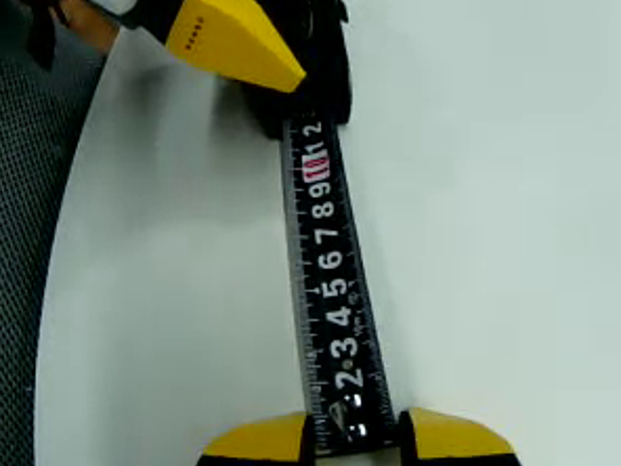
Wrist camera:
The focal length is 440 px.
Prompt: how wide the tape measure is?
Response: The breadth of the tape measure is about 2.2cm.

